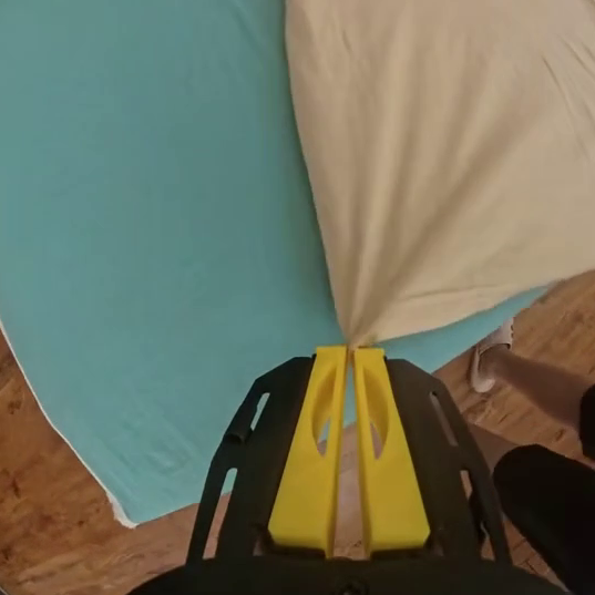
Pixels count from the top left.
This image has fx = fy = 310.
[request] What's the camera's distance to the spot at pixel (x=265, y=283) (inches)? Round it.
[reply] 9 in.
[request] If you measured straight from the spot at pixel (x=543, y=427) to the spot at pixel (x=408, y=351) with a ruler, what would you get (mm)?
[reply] 1364 mm.
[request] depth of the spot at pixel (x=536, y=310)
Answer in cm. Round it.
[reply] 97 cm.
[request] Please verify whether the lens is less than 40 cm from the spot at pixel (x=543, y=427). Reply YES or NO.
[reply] NO.
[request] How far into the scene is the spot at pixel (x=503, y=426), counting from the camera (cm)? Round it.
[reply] 98 cm.
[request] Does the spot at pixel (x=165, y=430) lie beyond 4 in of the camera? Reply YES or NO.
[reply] YES.
